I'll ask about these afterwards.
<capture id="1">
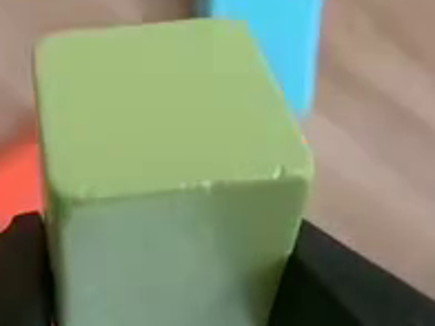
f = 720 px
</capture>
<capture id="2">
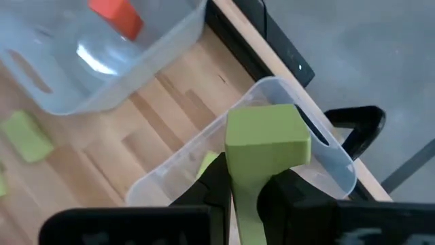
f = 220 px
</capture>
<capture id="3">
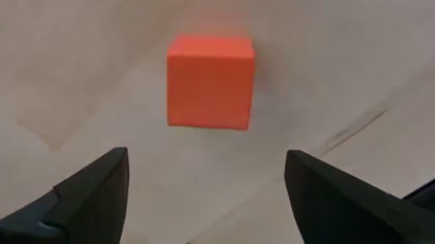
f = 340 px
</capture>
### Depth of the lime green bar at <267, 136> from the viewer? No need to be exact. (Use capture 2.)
8 cm

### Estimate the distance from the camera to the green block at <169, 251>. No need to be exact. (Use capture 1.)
8 cm

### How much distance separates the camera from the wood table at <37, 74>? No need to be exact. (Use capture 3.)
15 cm

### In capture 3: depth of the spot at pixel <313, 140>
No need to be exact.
16 cm

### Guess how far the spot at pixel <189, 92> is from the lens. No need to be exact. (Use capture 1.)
9 cm

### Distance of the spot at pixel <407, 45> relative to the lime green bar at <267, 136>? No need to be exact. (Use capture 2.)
156 cm

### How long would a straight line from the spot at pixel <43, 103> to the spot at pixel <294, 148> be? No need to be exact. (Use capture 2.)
24 cm

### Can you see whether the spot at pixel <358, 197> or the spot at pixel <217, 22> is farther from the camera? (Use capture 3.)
the spot at pixel <217, 22>

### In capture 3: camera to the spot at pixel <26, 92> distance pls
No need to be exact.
15 cm

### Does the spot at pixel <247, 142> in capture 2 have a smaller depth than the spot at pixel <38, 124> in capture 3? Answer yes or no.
yes

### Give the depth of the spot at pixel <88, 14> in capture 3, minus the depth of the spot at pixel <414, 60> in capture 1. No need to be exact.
-8 cm

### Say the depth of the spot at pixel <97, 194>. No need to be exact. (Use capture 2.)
29 cm

